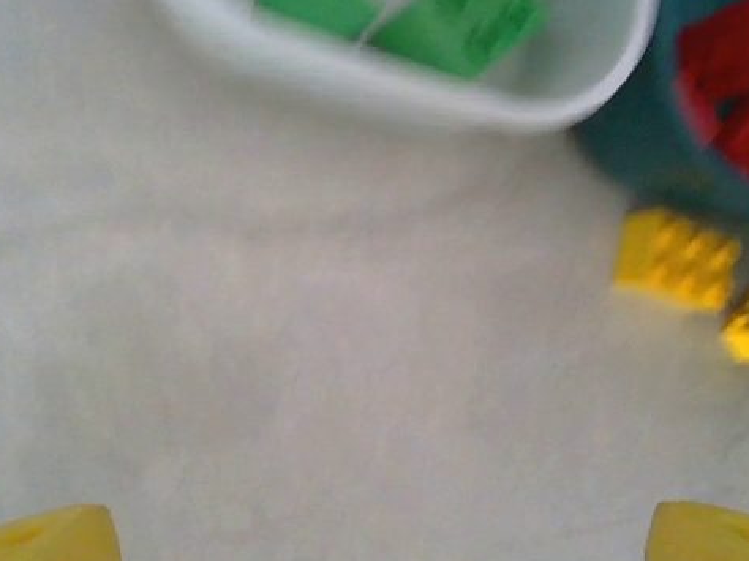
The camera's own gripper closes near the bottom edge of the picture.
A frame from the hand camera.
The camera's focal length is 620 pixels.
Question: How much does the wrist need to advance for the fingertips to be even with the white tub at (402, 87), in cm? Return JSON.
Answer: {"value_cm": 10.6}

